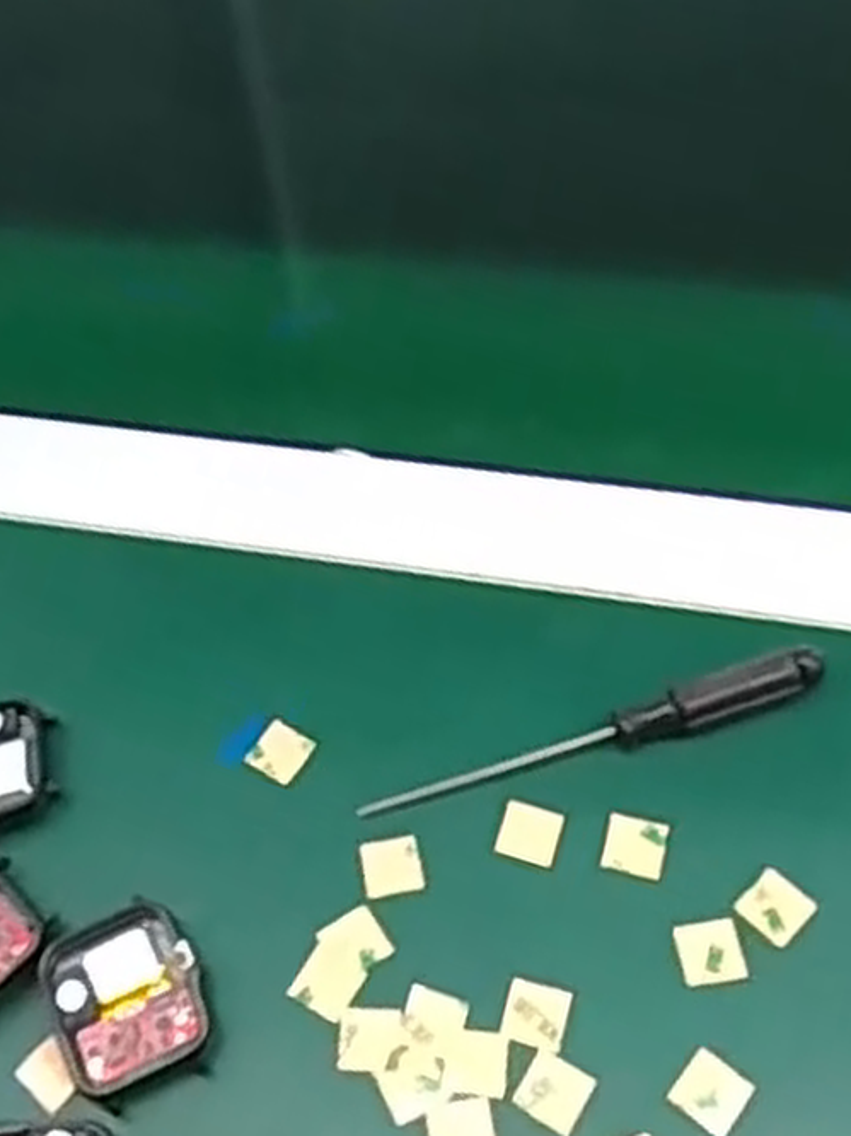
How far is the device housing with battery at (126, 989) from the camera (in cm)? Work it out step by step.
Edge pixels: (56, 1037), (200, 966)
Physical size parallel to the image plane ≈ 4.1 cm
Apparent size = √((200 − 56)² + (1037 − 966)²) = 161 px
Focal length ≈ 1360 px
Depth = focal length × physical size / apparent size = 1360 × 4.1 / 161 = 34.6 cm
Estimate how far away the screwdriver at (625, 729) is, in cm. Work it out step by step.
Edge pixels: (360, 818), (825, 661)
Physical size parallel to the image plane ≈ 13.5 cm
Apparent size = √((825 − 360)² + (818 − 661)²) = 491 px
Depth = focal length × physical size / apparent size = 1360 × 13.5 / 491 = 37.4 cm
